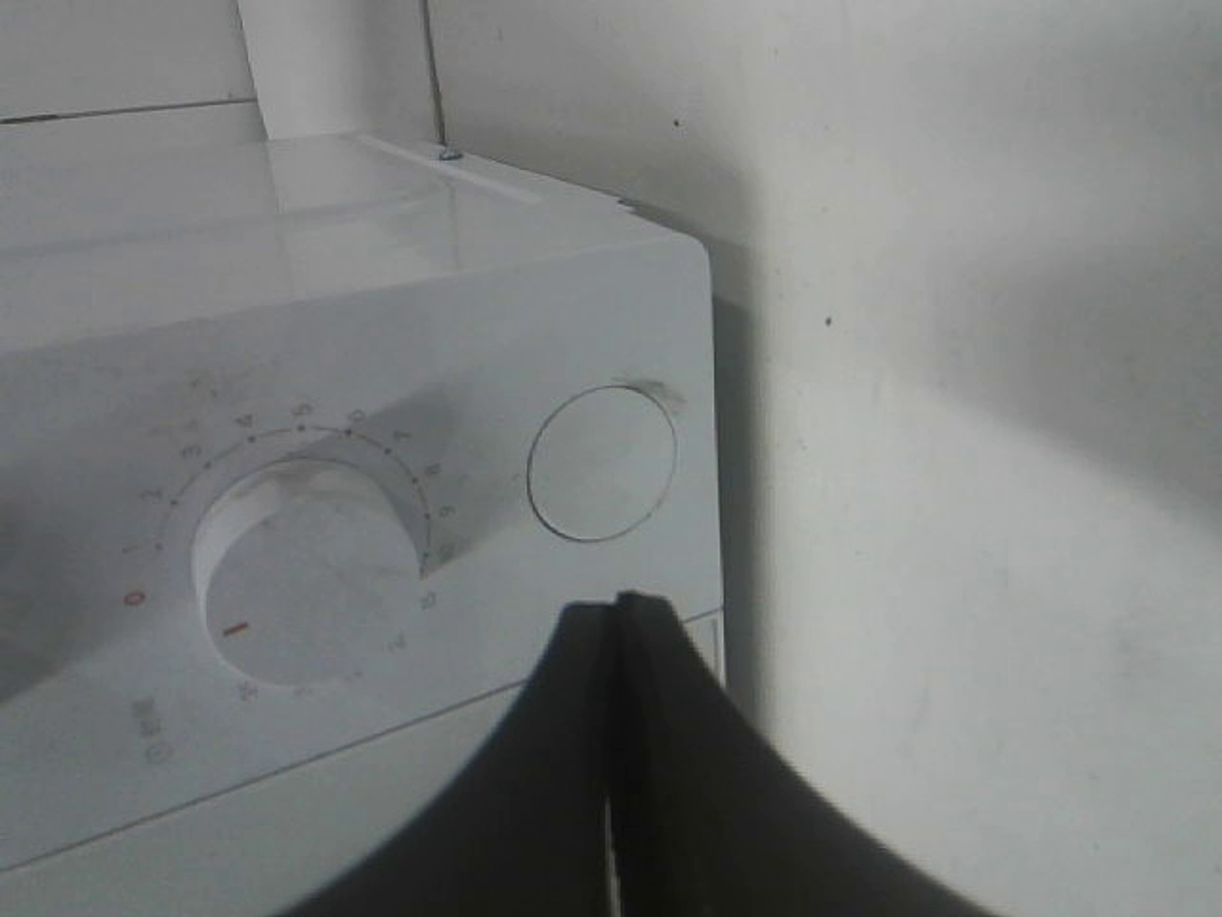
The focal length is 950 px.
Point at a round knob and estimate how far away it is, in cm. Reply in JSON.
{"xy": [302, 558], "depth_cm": 16.2}
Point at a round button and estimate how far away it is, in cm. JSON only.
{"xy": [600, 476], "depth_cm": 20.2}
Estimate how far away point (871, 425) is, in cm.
19.2
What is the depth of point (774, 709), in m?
0.255
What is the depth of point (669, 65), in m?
0.233
